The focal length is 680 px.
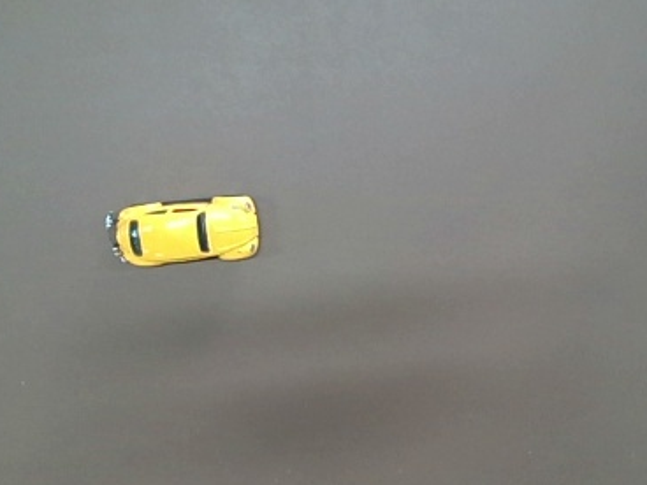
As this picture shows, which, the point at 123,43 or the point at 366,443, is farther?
the point at 366,443

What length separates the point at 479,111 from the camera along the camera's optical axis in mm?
513

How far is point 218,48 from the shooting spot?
0.50 metres

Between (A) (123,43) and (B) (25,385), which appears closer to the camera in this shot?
(A) (123,43)

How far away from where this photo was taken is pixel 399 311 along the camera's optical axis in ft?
1.75

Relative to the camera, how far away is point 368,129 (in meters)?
0.51

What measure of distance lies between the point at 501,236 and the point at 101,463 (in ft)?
1.22

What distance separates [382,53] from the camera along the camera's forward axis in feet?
1.66

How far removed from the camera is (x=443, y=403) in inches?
21.47

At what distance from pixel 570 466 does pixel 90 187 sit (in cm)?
44.4

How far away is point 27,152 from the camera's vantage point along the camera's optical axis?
1.683 feet

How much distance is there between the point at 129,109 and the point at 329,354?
24.1 centimetres

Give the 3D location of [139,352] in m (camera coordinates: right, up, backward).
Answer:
(-0.146, -0.088, -0.537)

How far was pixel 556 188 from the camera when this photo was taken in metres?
0.52

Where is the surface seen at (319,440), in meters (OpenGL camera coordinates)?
(-0.004, -0.162, -0.549)

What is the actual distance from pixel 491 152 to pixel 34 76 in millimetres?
344

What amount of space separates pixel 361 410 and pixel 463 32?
301mm

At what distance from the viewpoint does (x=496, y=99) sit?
51.2 centimetres

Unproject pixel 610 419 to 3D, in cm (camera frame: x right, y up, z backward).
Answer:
(23.4, -14.4, -54.8)

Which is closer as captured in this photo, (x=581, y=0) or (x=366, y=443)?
(x=581, y=0)

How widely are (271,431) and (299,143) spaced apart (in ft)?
0.76
